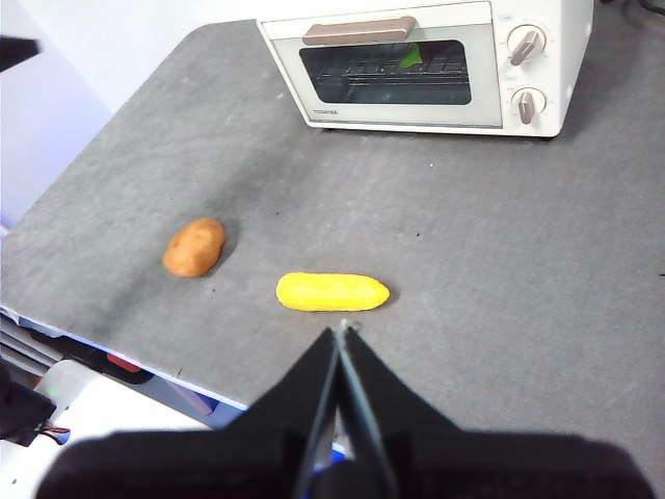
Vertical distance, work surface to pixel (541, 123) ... 47 mm.
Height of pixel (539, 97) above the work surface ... 84 mm.
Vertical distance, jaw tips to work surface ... 334 mm.
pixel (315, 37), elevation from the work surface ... 181 mm.
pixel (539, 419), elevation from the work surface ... 0 mm.
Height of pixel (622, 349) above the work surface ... 0 mm.
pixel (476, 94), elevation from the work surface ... 84 mm.
